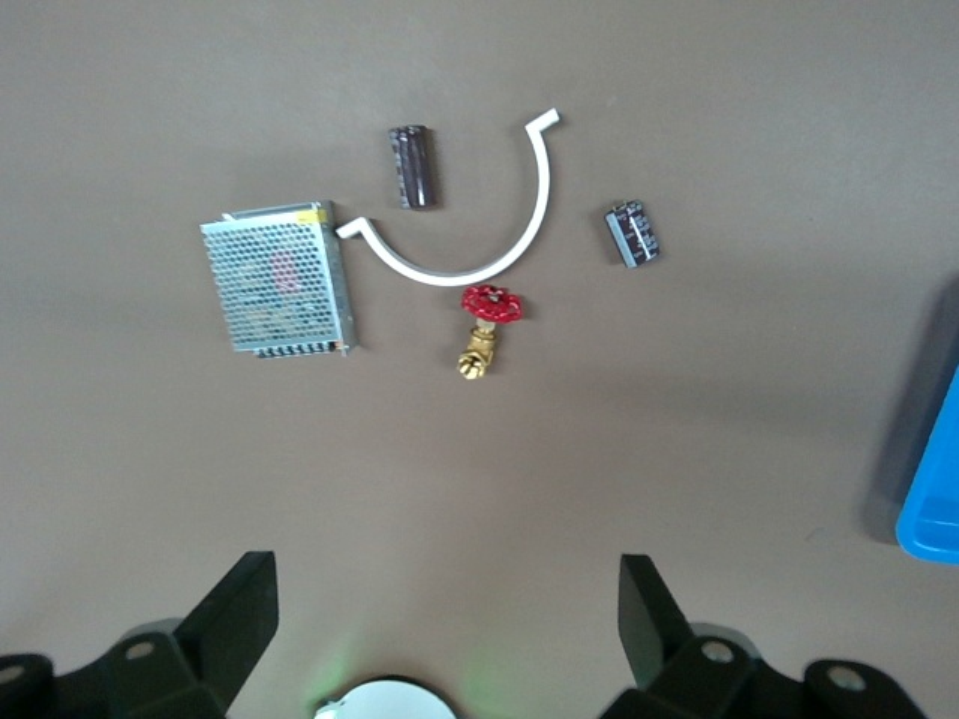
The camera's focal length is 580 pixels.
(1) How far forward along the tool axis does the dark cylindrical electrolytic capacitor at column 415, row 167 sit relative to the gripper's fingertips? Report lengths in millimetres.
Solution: Close to 309 mm.
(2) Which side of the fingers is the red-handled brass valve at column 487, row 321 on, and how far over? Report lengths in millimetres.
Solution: About 13 mm to the right.
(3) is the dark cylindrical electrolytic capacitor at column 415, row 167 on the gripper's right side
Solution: no
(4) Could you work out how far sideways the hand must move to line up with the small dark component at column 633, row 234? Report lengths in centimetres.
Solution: 12.6 cm to the right.
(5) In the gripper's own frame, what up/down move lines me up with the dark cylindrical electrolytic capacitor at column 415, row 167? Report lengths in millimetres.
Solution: Go 192 mm up.
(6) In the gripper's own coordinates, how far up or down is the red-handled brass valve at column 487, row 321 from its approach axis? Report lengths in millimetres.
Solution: It's 71 mm up.
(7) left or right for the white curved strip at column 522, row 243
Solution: I'm going with right.
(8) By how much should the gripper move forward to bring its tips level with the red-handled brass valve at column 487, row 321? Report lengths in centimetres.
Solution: The red-handled brass valve at column 487, row 321 is 32.7 cm ahead.
